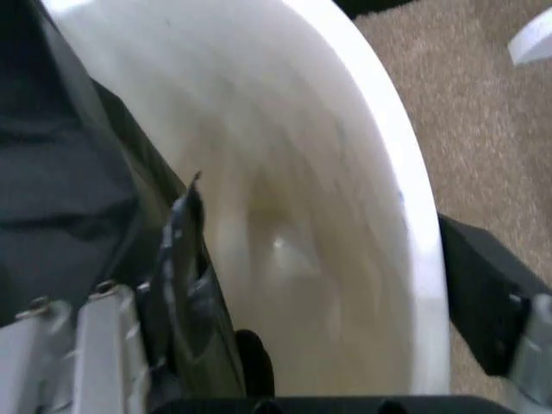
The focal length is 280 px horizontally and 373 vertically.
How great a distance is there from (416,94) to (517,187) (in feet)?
0.485

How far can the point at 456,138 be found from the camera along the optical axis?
14.17 inches

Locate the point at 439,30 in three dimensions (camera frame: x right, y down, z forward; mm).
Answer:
(242, -193, 397)

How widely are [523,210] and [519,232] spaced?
0.022m

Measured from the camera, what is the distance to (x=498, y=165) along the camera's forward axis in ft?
1.124

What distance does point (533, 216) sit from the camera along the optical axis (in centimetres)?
32.2

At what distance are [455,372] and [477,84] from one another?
0.914 ft

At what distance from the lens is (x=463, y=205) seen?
340 mm

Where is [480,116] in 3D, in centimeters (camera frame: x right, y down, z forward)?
(27.3, -9.1, 36.0)

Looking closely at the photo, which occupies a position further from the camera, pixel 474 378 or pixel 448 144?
pixel 448 144

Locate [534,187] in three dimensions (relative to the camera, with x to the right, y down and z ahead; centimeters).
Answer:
(31.4, -2.0, 32.9)

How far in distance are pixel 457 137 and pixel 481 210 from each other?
0.252 feet

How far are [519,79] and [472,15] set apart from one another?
0.094 metres

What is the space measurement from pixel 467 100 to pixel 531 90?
7.5 cm

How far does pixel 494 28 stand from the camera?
1.250 ft

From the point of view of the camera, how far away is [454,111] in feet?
1.206

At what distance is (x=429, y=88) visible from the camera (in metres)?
0.382

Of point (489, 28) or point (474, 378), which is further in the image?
point (489, 28)

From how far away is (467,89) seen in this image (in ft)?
1.217

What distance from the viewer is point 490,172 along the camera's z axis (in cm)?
34.2
